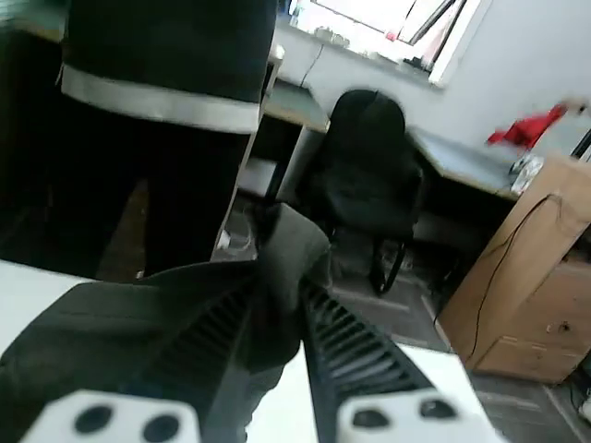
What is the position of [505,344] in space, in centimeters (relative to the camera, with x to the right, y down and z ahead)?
(81.1, 49.7, 169.2)

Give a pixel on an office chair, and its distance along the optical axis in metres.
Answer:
(369,174), 1.832 metres

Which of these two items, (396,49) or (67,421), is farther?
(396,49)

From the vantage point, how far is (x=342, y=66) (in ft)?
5.776

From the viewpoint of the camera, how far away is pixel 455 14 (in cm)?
170.4

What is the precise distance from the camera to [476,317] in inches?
69.34

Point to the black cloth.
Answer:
[112, 332]

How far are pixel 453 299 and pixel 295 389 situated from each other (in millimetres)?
1552

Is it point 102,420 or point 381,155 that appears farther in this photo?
point 381,155

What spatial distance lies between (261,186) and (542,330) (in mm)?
1378

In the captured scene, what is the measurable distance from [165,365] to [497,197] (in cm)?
208.9

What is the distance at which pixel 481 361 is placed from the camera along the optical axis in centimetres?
171.9

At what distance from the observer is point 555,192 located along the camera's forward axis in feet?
5.116

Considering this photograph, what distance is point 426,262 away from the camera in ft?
7.454

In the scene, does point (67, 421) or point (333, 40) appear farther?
point (333, 40)

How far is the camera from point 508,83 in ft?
6.068

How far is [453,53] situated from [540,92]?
478 millimetres

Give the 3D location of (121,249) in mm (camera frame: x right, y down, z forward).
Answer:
(-669, 101, 1522)

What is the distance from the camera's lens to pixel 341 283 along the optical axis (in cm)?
192.6
